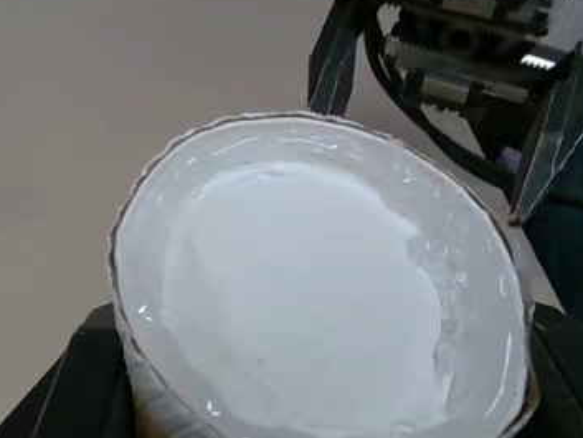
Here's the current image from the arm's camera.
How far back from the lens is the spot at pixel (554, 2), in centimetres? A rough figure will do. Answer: About 24 centimetres
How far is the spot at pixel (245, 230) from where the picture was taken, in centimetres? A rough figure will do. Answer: About 8 centimetres
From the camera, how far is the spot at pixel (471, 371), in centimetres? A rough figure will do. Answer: About 7 centimetres
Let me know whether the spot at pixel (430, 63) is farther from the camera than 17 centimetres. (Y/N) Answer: Y
